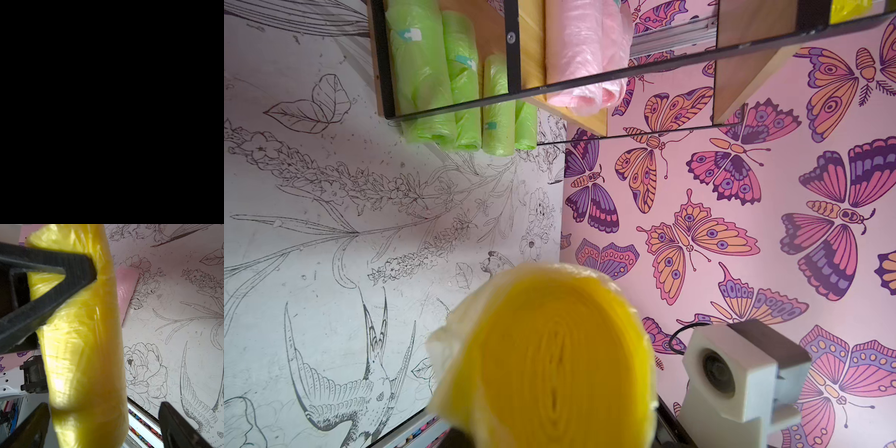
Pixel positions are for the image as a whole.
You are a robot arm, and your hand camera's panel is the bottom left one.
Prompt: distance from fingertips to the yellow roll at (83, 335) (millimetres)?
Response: 49

